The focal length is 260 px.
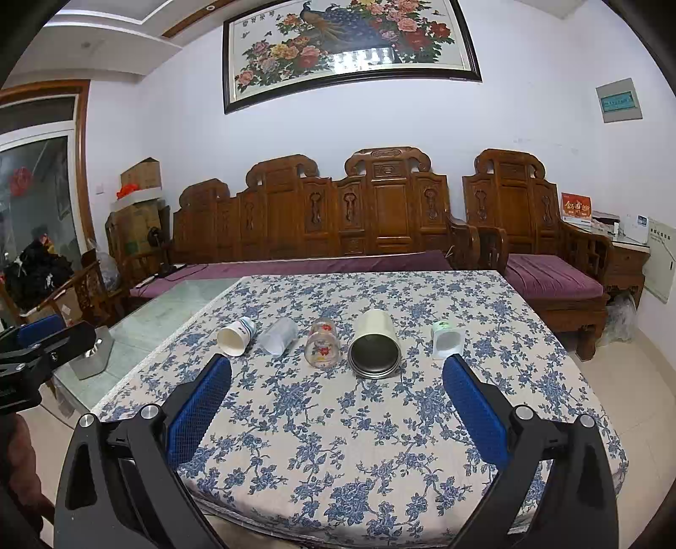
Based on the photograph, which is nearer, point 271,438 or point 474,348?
point 271,438

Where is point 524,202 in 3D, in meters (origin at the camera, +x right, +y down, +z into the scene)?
(1.167, -0.513, 1.249)

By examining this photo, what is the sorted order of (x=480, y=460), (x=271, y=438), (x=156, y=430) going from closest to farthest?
(x=156, y=430) → (x=480, y=460) → (x=271, y=438)

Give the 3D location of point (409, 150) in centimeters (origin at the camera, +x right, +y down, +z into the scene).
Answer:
(44.1, -81.0, 137.5)

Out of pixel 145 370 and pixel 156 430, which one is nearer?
pixel 156 430

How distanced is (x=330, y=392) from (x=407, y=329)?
0.24 metres

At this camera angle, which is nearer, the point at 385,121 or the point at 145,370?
the point at 145,370

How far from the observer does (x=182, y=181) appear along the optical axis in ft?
5.97

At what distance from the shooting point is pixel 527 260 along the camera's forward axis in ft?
3.71

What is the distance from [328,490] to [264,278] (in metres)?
0.83

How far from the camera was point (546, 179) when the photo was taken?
1173mm

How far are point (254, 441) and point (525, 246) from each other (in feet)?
5.51

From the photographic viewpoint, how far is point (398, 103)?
4.278 feet

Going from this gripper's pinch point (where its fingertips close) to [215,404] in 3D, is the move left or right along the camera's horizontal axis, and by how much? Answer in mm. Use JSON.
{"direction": "left", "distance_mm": 52}

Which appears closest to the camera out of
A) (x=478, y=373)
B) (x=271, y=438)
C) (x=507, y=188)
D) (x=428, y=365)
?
(x=271, y=438)

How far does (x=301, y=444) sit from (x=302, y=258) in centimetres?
140.8

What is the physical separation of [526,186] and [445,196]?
0.57 m

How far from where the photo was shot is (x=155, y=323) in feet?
2.35

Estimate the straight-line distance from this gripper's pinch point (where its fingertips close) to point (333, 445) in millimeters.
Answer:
260

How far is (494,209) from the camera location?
4.339 ft

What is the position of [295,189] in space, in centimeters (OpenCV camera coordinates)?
(-26.3, -62.1, 160.0)

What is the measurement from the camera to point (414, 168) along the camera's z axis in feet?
4.67

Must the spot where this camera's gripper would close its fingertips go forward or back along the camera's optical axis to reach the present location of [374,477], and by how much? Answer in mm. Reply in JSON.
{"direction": "forward", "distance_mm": 127}

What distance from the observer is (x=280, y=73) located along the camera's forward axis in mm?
1345

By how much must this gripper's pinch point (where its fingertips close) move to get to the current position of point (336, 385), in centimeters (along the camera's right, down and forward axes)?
(-0.1, 13.8, 29.9)

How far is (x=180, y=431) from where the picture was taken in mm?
64

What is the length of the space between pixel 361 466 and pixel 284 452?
10.9 cm
